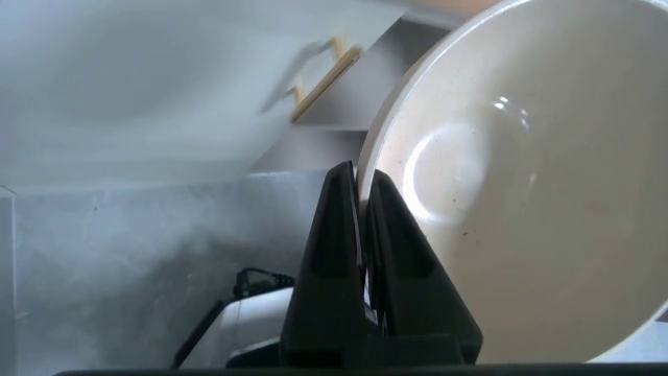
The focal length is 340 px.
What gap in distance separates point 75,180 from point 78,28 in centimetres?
43.2

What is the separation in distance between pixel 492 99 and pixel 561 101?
31mm

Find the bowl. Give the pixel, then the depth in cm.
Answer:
(522, 179), 16.6 cm

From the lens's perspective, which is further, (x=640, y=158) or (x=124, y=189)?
(x=124, y=189)

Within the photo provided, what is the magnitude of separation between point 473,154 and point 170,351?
0.860m

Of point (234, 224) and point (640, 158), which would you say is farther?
point (234, 224)

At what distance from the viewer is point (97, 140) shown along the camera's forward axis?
15.21 inches

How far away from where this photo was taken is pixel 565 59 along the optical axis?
0.138 meters

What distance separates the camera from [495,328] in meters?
0.150

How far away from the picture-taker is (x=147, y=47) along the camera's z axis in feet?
0.776

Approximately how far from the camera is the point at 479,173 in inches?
6.52

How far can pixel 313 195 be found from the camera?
1.004m

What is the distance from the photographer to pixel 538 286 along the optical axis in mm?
157

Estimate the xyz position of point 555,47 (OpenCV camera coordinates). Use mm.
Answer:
(89, -58, 134)

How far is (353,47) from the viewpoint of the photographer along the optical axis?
0.287m

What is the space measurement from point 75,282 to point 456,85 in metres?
0.864

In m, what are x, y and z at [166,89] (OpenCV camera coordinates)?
(-0.148, -0.091, 0.301)

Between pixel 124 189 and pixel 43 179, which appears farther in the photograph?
pixel 124 189
